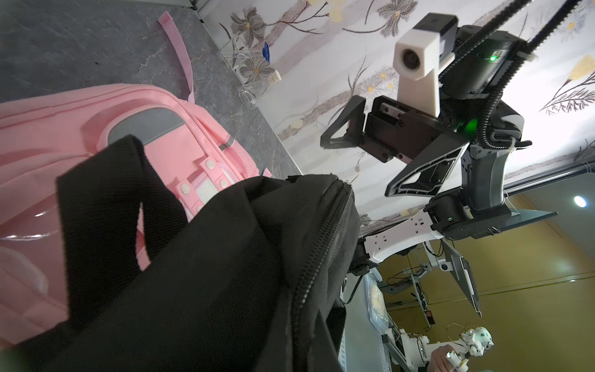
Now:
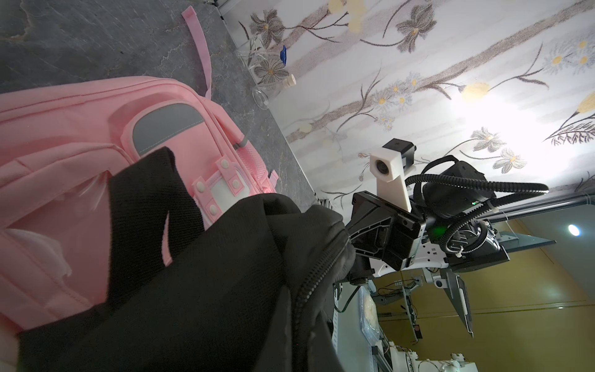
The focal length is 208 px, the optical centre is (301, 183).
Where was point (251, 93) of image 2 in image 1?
[238, 93]
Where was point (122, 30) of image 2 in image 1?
[95, 41]
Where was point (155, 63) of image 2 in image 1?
[133, 71]
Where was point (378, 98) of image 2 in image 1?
[366, 86]
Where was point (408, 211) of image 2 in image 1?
moved
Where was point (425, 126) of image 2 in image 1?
hidden
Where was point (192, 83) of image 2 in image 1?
[173, 88]
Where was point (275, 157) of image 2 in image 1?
[267, 156]
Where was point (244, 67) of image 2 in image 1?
[228, 68]
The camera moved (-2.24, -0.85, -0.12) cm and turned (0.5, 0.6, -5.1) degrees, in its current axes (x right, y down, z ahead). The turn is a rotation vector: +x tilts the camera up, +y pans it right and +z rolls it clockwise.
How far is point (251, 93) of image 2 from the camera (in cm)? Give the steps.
In image 1: (238, 93)
Lens distortion: small
Without the rotation = (238, 93) rotated by (-0.5, -0.6, 5.1) degrees = (244, 90)
Parallax in x = 244 - 251 = -7 px, too small to triangulate
Depth by eye ≈ 57.7 cm
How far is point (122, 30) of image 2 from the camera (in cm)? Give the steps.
In image 1: (95, 41)
Lens distortion: small, but non-square pixels can throw off triangulation
Depth by eye ≈ 28.0 cm
